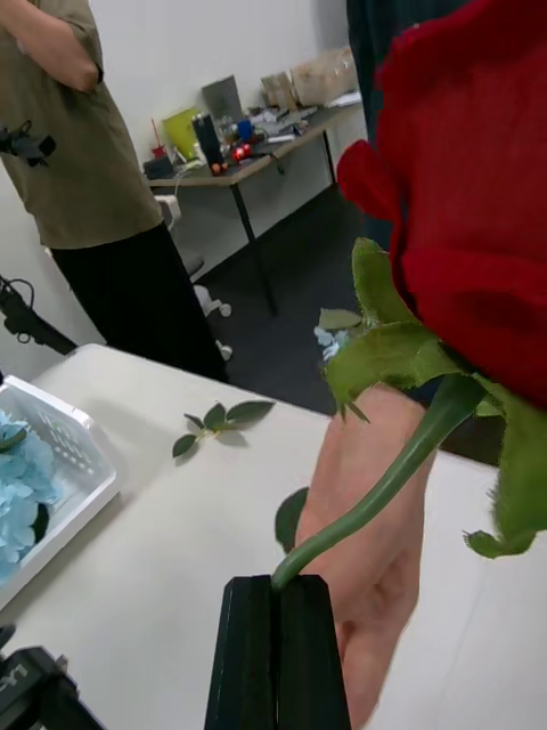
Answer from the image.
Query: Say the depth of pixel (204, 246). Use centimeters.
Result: 284.6 centimetres
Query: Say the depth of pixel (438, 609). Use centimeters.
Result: 39.2 centimetres
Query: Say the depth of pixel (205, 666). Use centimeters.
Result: 41.1 centimetres
